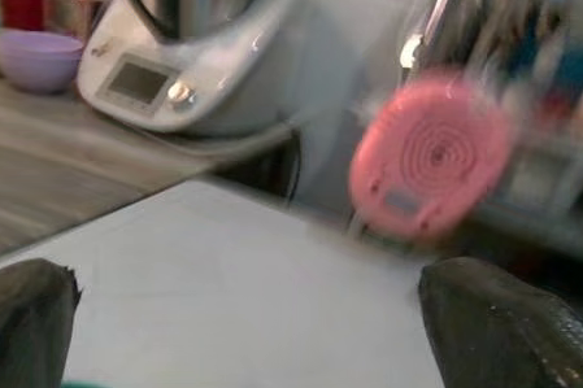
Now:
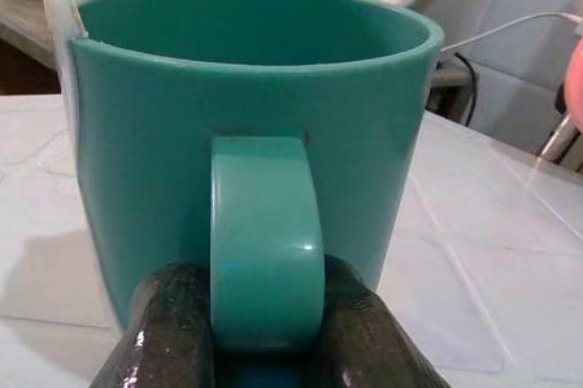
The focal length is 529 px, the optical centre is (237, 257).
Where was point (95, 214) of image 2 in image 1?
out of view
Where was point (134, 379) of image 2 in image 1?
on the gripper
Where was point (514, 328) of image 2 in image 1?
out of view
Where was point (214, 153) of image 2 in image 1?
out of view
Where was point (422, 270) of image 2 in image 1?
out of view
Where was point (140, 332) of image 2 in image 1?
on the gripper
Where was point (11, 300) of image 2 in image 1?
out of view
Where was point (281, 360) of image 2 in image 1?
out of view
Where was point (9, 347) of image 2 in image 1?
out of view
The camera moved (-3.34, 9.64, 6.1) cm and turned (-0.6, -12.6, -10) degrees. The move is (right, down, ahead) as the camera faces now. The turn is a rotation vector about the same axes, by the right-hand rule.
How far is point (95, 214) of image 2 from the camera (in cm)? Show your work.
Match in image 1: out of view, so can't triangulate
Depth by eye ≈ 11.9 cm
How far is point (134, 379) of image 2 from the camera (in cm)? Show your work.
Match in image 1: it moves with the camera, so can't triangulate
Depth by eye ≈ 6.2 cm
